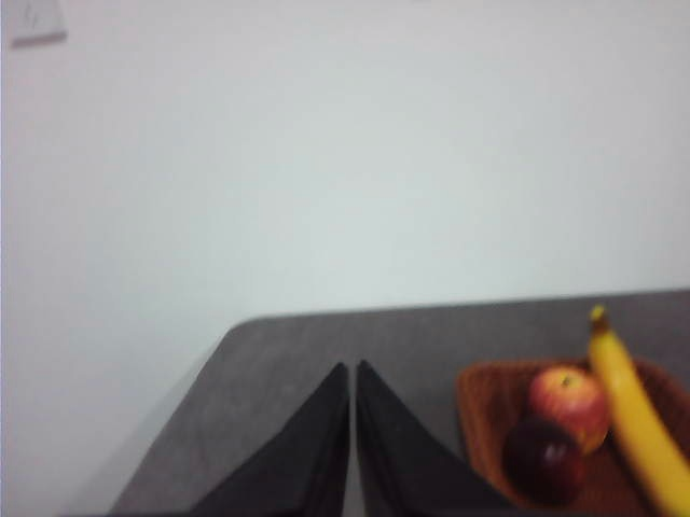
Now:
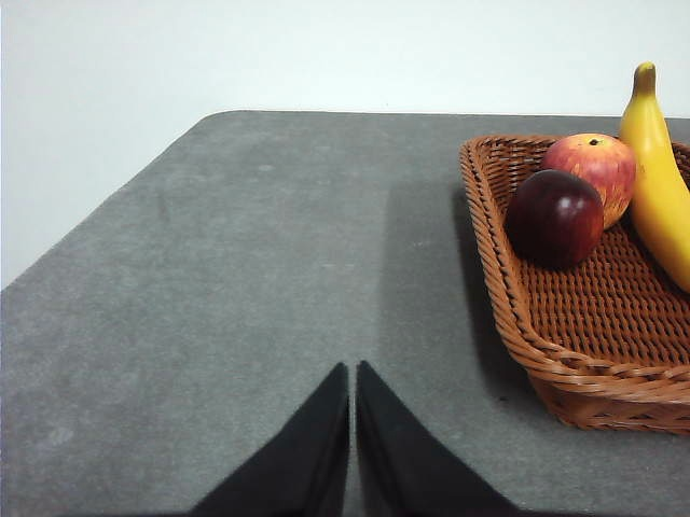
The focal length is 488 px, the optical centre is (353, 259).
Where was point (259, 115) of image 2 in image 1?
[277, 321]
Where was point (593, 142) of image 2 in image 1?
[566, 382]
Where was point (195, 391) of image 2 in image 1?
out of view
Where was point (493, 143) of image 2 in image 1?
[483, 373]
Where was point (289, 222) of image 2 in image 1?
hidden
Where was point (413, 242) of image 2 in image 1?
hidden
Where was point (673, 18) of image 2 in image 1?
[625, 214]
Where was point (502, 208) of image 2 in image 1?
[500, 431]
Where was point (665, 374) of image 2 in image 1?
out of view
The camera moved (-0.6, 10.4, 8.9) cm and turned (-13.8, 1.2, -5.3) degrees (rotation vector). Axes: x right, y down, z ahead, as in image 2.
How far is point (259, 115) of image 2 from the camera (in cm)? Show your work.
Same point in image 1: (277, 321)
Lens distortion: small
With the camera's turn undone = (277, 321) rotated by (13.8, -1.2, 5.3) degrees = (266, 195)
Shift in y = 195 − 115 = 80 px
Pixels from centre = 195 − 259 = -64 px
Depth = (focal length × move down − pixels from centre × move ahead) / shift = (488 × 10.4 − (-64) × 8.9) / 80 = (5075.2 − (-569.6)) / 80 = 5644.8 / 80 = 70.6 cm
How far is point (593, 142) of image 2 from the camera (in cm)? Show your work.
Same point in image 1: (566, 382)
Lens distortion: small
With the camera's turn undone = (566, 382) rotated by (13.8, -1.2, 5.3) degrees = (540, 279)
Shift in y = 279 − 142 = 137 px
Pixels from centre = 279 − 259 = 20 px
Depth = (focal length × move down − pixels from centre × move ahead) / shift = (488 × 10.4 − 20 × 8.9) / 137 = (5075.2 − 178) / 137 = 4897.2 / 137 = 35.7 cm
